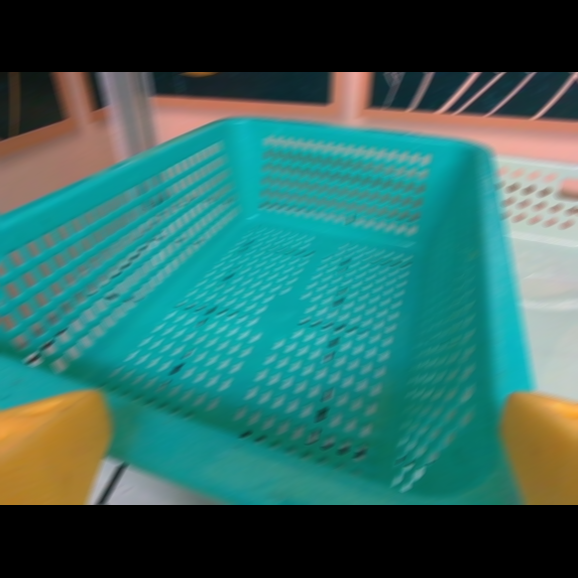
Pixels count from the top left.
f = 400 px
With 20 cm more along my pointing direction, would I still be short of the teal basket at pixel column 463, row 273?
No.
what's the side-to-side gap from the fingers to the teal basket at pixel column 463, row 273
Right 8.8 cm.
